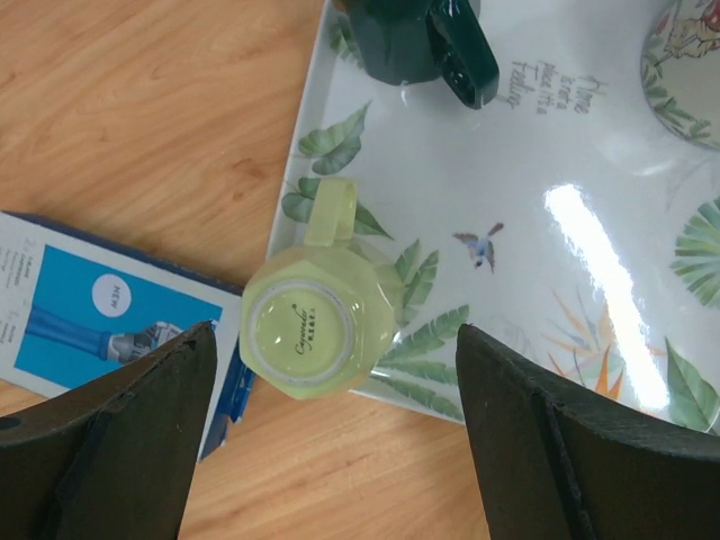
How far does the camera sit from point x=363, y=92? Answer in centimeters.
Along the camera's viewing axis, point x=363, y=92 is 31.6 centimeters out.

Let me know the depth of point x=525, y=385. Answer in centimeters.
The depth of point x=525, y=385 is 9.7 centimeters.

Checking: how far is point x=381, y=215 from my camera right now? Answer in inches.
In this image, the depth of point x=381, y=215 is roughly 12.5 inches.

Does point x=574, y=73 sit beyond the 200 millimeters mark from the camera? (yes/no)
Yes

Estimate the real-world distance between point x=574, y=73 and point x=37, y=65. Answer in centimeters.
The Euclidean distance from point x=574, y=73 to point x=37, y=65 measures 37.2 centimeters.

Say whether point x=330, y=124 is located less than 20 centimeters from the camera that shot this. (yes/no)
No

